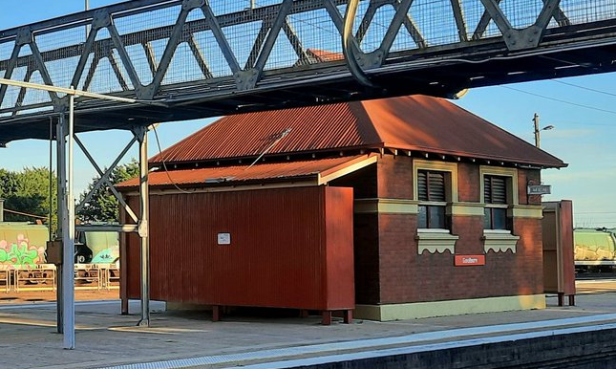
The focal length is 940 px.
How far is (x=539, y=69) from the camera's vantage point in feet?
40.3

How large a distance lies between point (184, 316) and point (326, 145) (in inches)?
191

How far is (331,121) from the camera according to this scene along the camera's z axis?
66.9ft

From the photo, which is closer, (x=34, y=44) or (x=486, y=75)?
(x=486, y=75)

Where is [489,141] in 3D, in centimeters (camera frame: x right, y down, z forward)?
(428, -103, 2267)

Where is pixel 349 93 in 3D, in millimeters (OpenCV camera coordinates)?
(586, -1315, 13657)

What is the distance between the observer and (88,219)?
62.7 m

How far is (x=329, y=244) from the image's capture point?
1769 centimetres

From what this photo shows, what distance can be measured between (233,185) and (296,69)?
19.9 ft

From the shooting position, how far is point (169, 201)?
20.4 meters

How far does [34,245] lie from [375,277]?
107 feet

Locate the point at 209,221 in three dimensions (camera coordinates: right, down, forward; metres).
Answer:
(-2.04, 0.76, 19.37)

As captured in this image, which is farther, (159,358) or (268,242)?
(268,242)

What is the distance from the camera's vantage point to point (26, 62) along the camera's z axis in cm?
1681

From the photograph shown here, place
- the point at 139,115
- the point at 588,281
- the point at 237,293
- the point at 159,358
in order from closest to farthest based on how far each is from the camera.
the point at 159,358, the point at 139,115, the point at 237,293, the point at 588,281

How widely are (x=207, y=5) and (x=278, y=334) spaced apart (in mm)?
5649

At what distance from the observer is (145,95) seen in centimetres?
1491

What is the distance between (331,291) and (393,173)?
9.61ft

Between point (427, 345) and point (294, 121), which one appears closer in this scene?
point (427, 345)

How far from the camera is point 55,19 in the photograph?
16091mm

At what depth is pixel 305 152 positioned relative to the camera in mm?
19740

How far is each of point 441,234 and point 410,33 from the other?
8.01 metres

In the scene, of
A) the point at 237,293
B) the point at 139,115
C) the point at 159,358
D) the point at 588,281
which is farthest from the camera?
the point at 588,281
